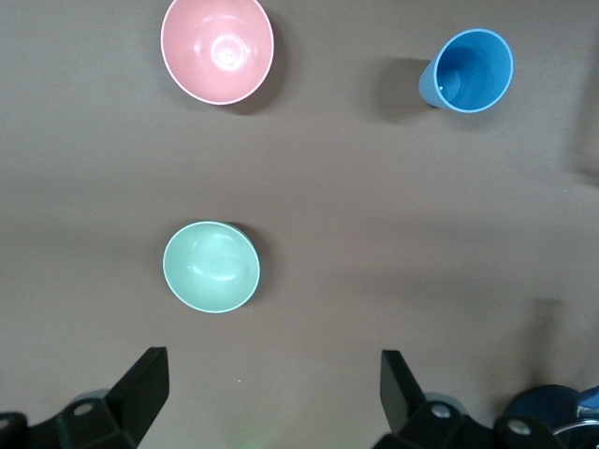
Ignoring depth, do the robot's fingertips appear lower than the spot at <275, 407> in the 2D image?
No.
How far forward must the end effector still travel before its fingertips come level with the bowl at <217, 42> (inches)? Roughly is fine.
Around 13 inches.
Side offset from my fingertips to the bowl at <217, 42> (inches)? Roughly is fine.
4 inches left.
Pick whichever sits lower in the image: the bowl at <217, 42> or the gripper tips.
The gripper tips.
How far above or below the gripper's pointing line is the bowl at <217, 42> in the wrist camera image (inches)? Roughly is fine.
10 inches up.
